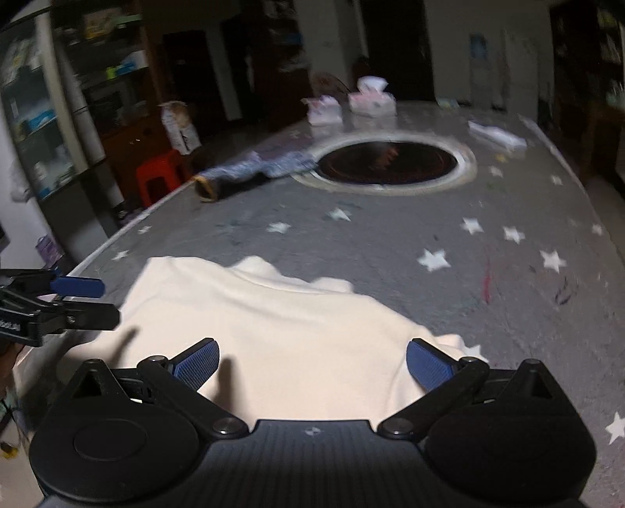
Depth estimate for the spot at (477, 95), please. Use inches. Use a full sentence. In this image, the depth of the spot at (477, 95) is roughly 128.7 inches.
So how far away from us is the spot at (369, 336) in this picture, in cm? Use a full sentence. The range from the camera to the spot at (369, 336) is 15.8 centimeters.
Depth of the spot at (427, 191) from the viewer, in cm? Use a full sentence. The camera is separated from the spot at (427, 191) by 33.1 centimeters.
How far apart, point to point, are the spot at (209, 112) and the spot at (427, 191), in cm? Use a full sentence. The direct distance between the spot at (209, 112) and the spot at (427, 191) works out to 472.8 centimeters.
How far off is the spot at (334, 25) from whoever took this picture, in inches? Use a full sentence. The spot at (334, 25) appears at a camera distance of 115.4 inches.
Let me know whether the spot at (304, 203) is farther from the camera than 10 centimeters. yes
